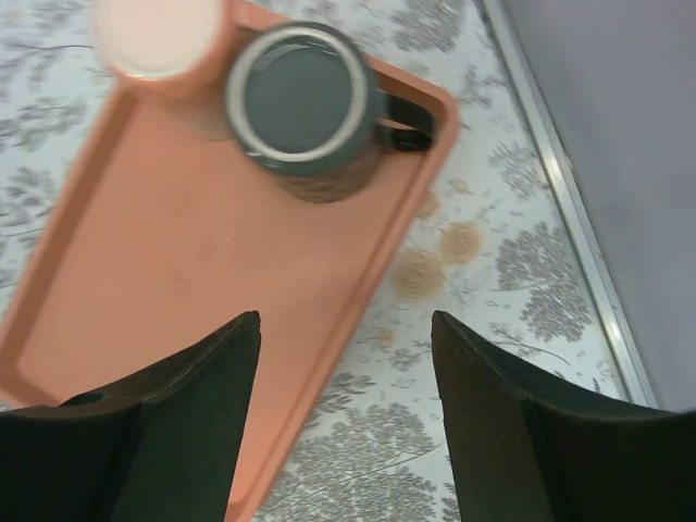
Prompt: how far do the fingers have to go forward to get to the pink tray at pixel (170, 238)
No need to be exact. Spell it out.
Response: fourteen centimetres

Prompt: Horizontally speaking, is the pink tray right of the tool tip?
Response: no

